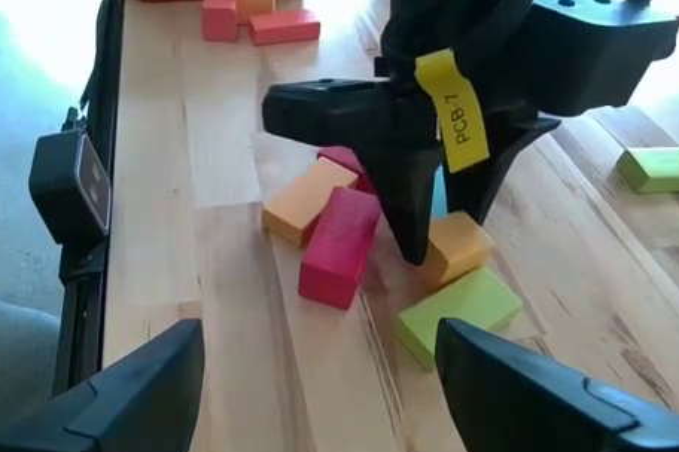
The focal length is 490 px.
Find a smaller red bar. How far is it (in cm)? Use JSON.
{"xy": [341, 240], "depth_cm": 25.2}
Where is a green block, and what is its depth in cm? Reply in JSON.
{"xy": [655, 170], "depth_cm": 30.9}
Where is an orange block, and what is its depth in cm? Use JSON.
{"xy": [292, 211], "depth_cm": 28.1}
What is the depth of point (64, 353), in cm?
24.0
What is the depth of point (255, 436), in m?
0.22
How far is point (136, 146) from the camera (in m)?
0.34
